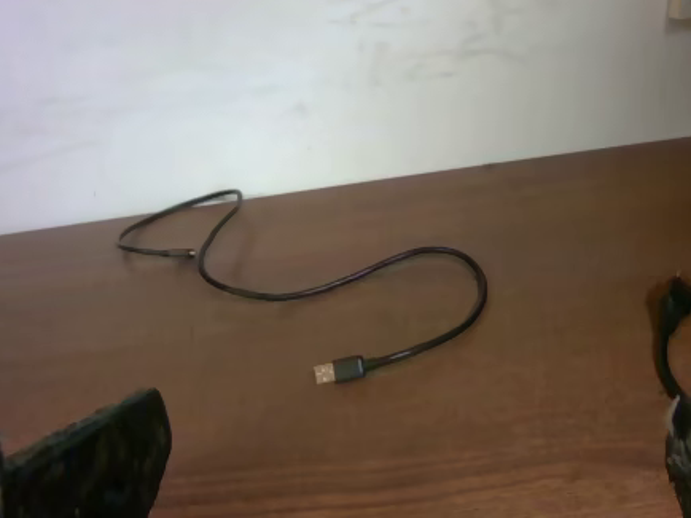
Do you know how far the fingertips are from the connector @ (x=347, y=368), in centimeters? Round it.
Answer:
26
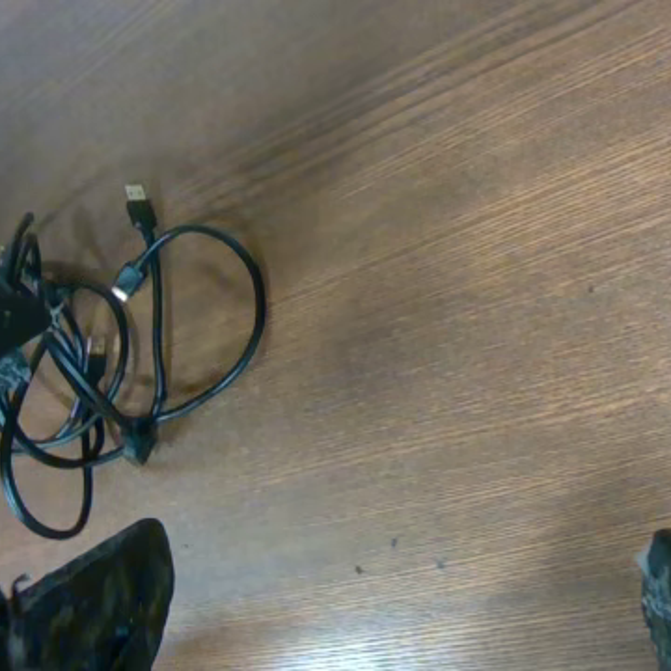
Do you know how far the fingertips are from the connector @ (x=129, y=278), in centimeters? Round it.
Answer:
39
